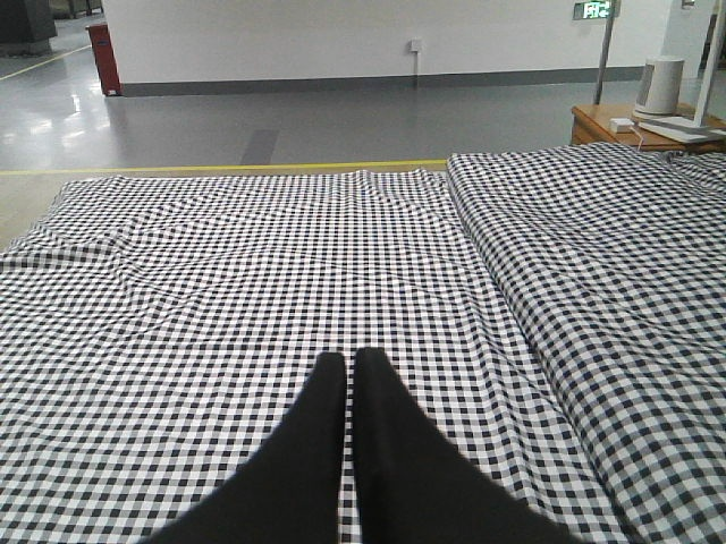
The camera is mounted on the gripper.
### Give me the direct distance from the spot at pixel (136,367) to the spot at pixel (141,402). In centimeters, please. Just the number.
8.1

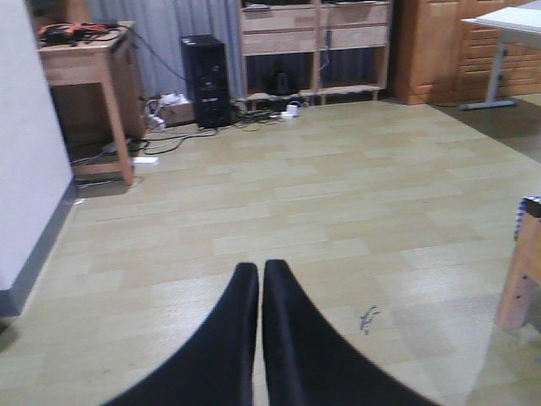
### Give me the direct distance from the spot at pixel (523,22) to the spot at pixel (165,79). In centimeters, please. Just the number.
258.0

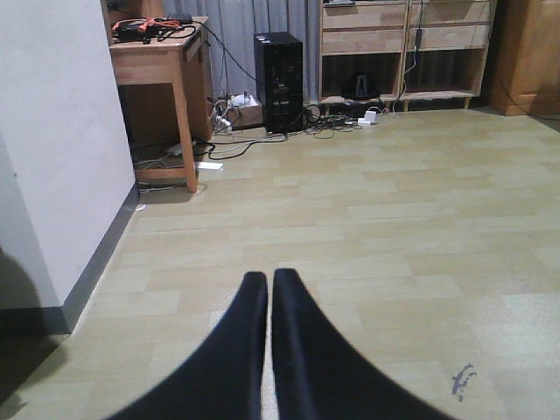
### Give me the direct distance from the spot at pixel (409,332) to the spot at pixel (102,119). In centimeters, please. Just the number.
134.4

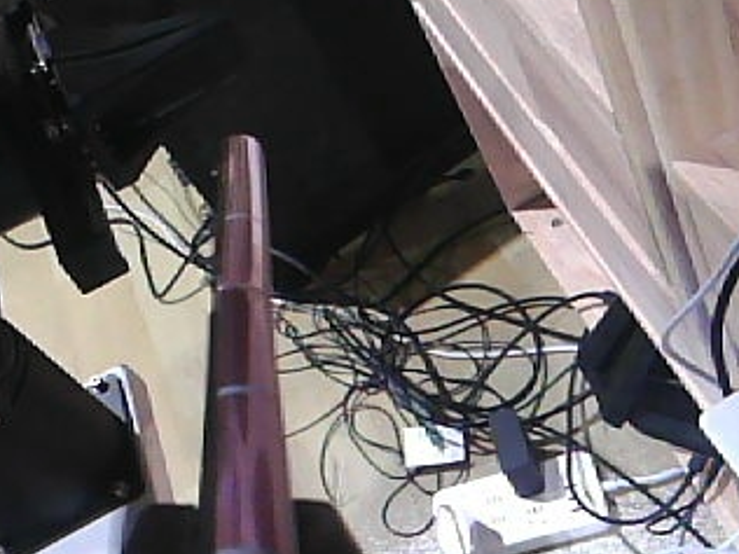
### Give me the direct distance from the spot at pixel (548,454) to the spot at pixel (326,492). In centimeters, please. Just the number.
27.6

